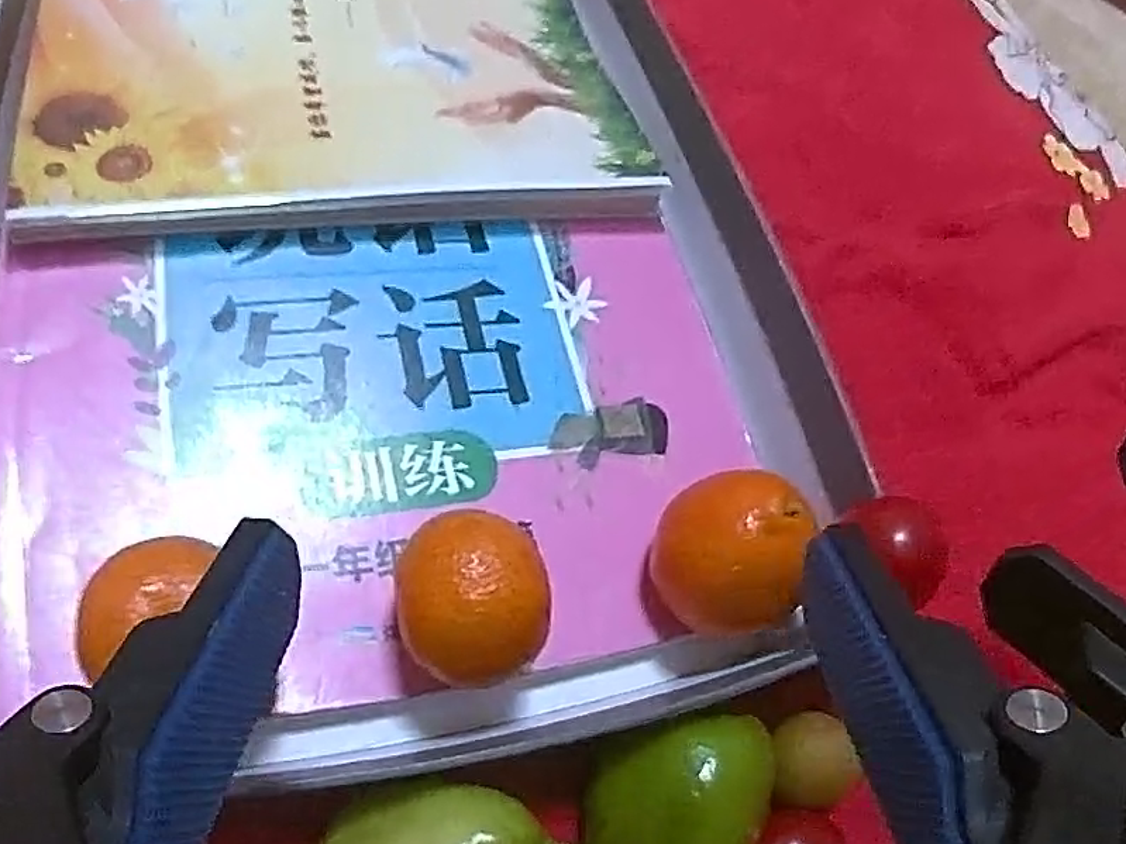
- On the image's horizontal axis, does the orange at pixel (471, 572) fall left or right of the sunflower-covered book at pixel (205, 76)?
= right
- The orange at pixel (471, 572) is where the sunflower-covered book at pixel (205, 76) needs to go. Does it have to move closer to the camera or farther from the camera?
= closer
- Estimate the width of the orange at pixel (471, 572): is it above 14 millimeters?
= yes
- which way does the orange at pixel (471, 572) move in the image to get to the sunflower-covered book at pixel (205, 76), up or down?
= up
